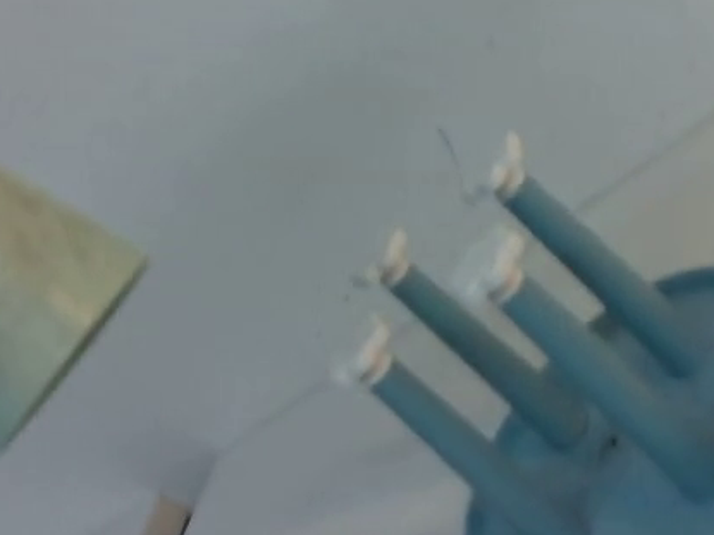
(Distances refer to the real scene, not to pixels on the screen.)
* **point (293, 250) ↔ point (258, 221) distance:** 3.2 cm
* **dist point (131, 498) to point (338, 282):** 33.4 cm
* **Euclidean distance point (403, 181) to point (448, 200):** 3.2 cm
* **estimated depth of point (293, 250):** 73.7 cm
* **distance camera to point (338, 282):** 74.8 cm
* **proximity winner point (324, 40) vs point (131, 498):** point (324, 40)
